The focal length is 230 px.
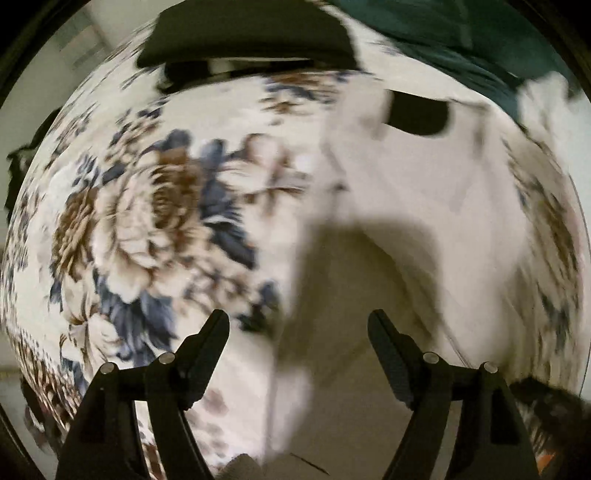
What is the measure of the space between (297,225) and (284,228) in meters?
0.014

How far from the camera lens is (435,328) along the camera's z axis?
0.203 m

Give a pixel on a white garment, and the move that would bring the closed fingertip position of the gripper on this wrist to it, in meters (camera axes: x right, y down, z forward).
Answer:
[399,177], offset (0.121, -0.121, 0.120)

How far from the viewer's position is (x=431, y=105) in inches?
11.34

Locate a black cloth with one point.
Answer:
[251, 37]

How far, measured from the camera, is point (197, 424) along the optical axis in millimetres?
156

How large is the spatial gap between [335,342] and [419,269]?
4.56 inches

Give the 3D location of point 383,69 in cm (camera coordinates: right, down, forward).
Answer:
(16.9, -36.2, 33.3)

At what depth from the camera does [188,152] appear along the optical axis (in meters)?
0.261

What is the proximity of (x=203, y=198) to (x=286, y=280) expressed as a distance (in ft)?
0.448

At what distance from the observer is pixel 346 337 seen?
0.670 ft

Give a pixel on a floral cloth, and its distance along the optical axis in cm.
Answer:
(148,222), 22.9 cm

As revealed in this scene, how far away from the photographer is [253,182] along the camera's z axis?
25.5cm

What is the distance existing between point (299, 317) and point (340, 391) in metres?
0.086

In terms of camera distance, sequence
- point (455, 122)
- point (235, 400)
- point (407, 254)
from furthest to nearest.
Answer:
point (455, 122) > point (407, 254) > point (235, 400)

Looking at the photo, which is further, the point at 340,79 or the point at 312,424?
the point at 340,79

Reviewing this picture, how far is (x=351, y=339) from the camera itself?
20.4 centimetres

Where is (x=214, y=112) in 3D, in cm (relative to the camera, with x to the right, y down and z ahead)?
(-12.7, -20.2, 27.9)

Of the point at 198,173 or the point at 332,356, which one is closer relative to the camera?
the point at 332,356

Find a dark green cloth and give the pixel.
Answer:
(462,41)

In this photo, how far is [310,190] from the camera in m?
0.251
